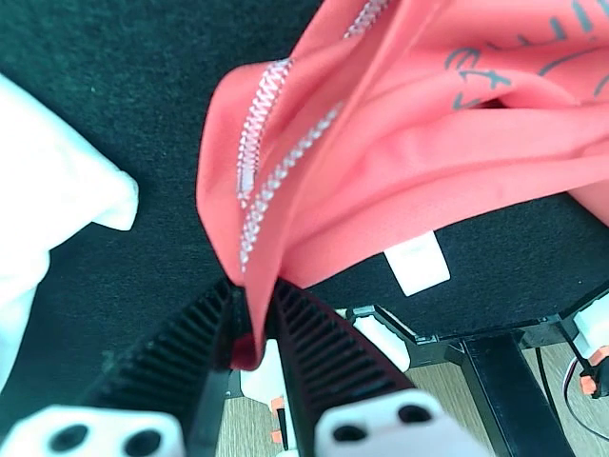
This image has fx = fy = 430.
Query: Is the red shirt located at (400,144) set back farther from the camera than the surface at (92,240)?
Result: No.
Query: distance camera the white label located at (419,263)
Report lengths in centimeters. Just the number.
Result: 22.8
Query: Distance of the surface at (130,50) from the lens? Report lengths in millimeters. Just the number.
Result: 138
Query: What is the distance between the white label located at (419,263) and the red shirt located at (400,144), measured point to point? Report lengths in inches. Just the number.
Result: 3.9
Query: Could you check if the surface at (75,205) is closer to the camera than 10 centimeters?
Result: No.
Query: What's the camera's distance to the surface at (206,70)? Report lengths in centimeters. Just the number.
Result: 14.4
